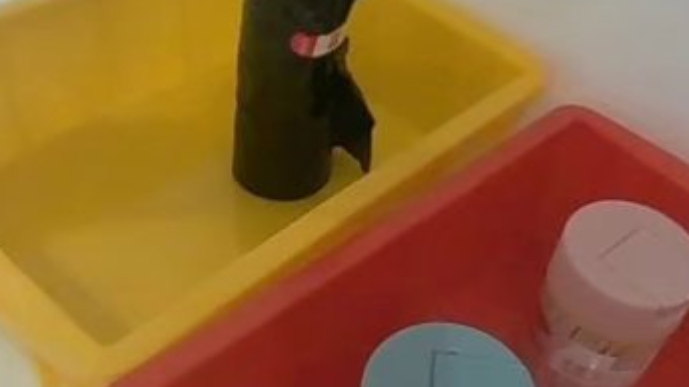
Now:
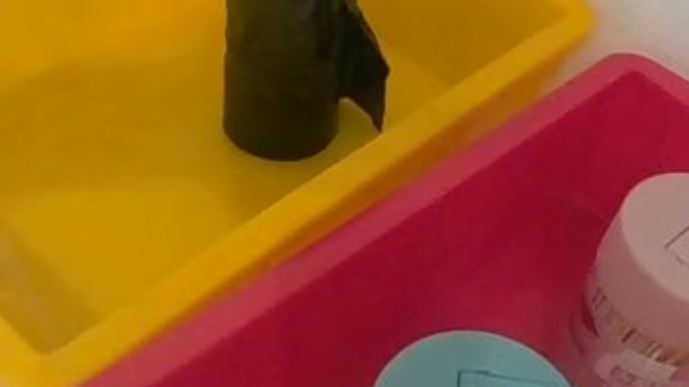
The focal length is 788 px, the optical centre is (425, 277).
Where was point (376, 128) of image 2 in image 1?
[363, 170]
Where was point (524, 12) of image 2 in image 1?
[488, 72]
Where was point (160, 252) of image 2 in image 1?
[181, 278]
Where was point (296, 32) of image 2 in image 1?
[297, 92]
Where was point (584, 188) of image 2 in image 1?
[543, 219]
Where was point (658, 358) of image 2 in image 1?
[599, 350]
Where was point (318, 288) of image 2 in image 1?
[321, 295]
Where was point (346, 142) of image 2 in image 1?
[338, 182]
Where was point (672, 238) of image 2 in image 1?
[605, 251]
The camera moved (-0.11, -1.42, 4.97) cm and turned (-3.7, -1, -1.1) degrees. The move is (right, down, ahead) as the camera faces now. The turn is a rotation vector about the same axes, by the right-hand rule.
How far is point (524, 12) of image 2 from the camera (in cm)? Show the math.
Match in image 1: (488, 72)
Lens distortion: small
Without the rotation = (488, 72) rotated by (3.7, 1, 1.1) degrees = (508, 18)
Parallax in x = 508 - 524 = -16 px
Pixels from centre = 508 - 425 = 83 px
Depth = (focal length * move right - pixels from centre * move ahead) / parallax = (788 * (-0.11) - 83 * 4.97) / (-16) = (-86.68 - 412.51) / (-16) = -499.19 / (-16) = 31.2 cm
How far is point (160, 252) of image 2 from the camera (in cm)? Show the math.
Match in image 1: (181, 278)
Lens distortion: small
Without the rotation = (181, 278) rotated by (3.7, 1, 1.1) degrees = (196, 223)
Parallax in x = 196 - 160 = 36 px
Pixels from centre = 196 - 425 = -229 px
Depth = (focal length * move right - pixels from centre * move ahead) / parallax = (788 * (-0.11) - (-229) * 4.97) / 36 = (-86.68 - (-1138.13)) / 36 = 1051.45 / 36 = 29.2 cm
